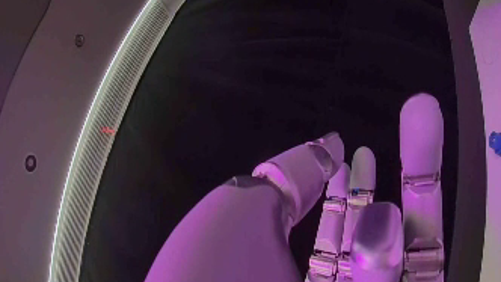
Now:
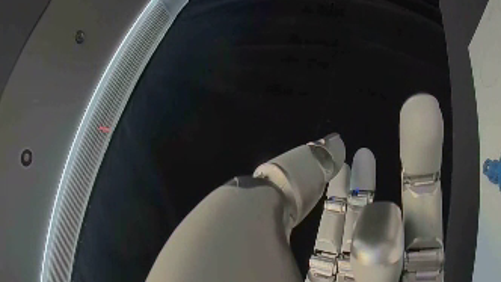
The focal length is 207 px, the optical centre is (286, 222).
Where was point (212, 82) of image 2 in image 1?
[213, 77]
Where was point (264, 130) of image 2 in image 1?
[268, 121]
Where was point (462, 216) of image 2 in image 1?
[469, 193]
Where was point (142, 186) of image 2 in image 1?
[147, 184]
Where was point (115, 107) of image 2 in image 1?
[117, 109]
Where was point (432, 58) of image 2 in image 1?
[433, 42]
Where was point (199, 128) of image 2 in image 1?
[203, 124]
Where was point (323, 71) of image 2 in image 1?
[325, 60]
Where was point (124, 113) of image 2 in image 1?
[126, 115]
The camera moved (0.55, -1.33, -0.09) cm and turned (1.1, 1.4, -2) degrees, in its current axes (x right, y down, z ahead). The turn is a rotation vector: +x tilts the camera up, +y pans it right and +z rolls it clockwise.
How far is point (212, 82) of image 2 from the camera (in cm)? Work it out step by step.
Match in image 1: (213, 77)
Lens distortion: too large to triangulate
Estimated depth: about 85.3 cm
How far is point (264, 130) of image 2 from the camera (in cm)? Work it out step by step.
Match in image 1: (268, 121)
Lens distortion: too large to triangulate
Estimated depth: about 70.0 cm
